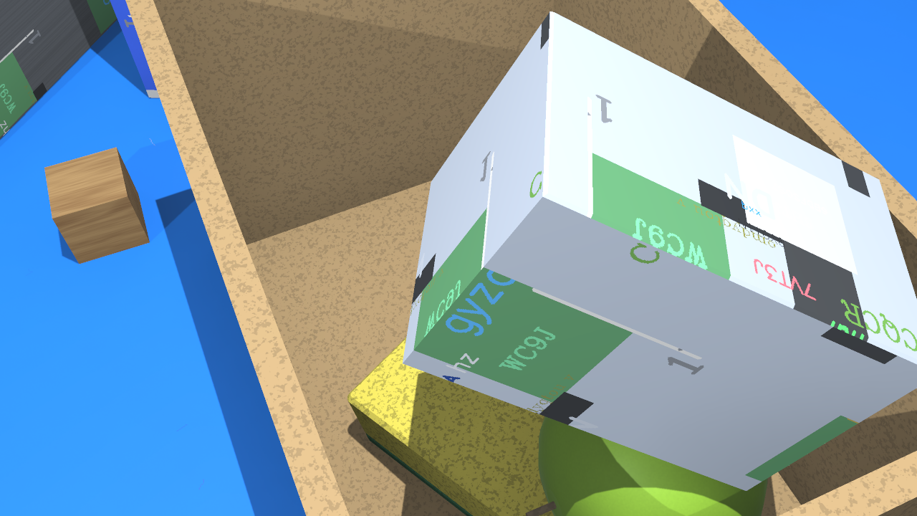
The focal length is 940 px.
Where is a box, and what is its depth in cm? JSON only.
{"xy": [659, 266], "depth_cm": 21.1}
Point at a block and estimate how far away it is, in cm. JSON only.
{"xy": [96, 205], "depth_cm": 47.4}
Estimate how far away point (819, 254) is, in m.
0.23
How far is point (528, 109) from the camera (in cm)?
23.0
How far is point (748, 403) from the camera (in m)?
0.25
